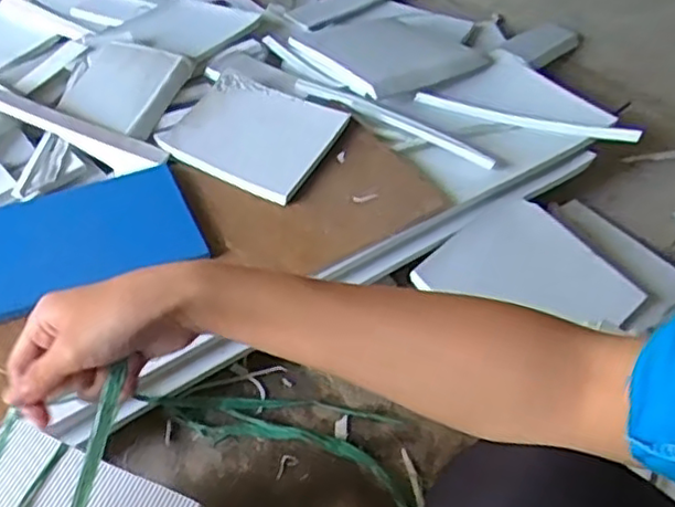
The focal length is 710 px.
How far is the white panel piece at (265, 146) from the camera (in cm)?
89.4
